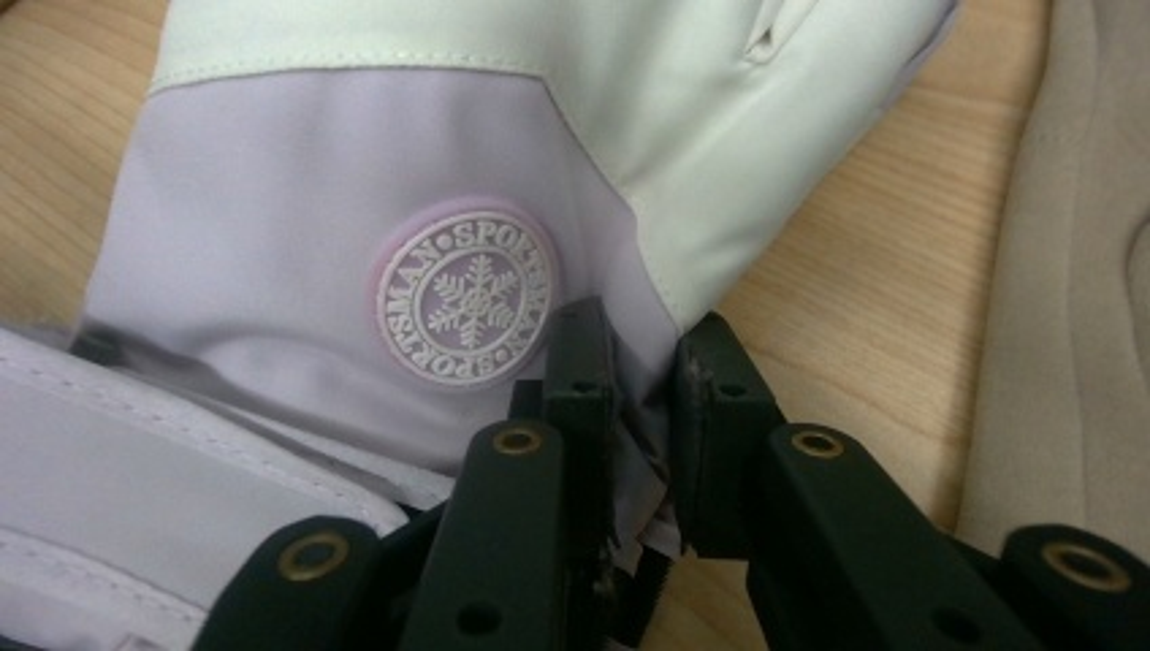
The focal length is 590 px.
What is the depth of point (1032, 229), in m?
0.129
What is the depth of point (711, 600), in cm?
10.8
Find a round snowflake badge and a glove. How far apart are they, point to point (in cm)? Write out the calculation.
Round snowflake badge: at (465, 283), depth ≈ 8.7 cm
Glove: at (416, 169), depth ≈ 8.1 cm
Difference in the image plane ≈ 1.6 cm
Depth difference = 8.7 - 8.1 = 0.6 cm
Total distance = sqrt(difference in the image plane^2 + depth difference^2) = sqrt(1.6^2 + 0.6^2) = 1.7 cm
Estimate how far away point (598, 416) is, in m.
0.073
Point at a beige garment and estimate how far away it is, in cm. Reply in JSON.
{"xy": [1059, 454], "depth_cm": 11.3}
